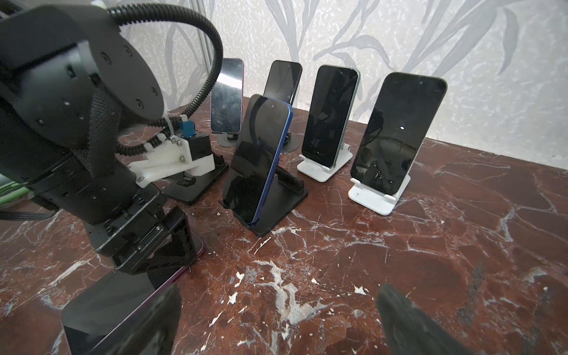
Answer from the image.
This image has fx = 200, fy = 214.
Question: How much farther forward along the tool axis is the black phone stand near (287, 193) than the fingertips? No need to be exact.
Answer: about 231 millimeters

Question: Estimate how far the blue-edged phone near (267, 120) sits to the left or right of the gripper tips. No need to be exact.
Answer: left by 15 millimeters

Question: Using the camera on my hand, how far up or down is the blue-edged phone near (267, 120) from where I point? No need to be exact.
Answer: up by 39 millimeters

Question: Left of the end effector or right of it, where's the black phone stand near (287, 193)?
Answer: right

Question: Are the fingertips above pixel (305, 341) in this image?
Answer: yes

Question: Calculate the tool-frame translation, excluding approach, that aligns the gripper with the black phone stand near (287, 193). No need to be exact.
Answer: right by 13 millimeters, then down by 83 millimeters

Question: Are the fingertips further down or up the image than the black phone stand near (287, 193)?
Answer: down

